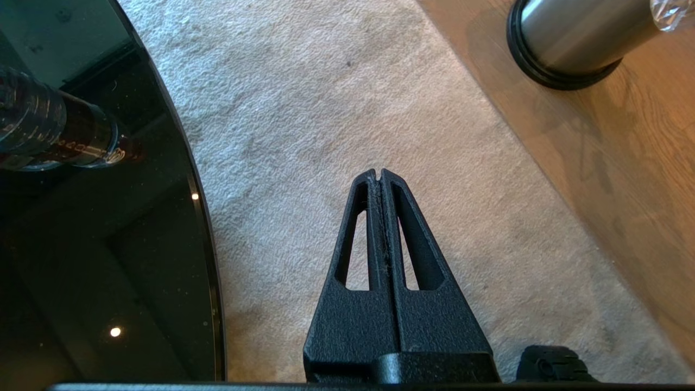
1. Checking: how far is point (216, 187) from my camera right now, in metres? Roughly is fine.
Approximately 0.67 m.
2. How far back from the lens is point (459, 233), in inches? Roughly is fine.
Estimated at 26 in.
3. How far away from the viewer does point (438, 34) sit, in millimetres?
It's roughly 702 mm from the lens.
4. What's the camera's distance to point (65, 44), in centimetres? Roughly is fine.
Estimated at 23 cm.
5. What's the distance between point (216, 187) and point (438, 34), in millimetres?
roughly 529 mm
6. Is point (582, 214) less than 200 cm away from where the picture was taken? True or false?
true
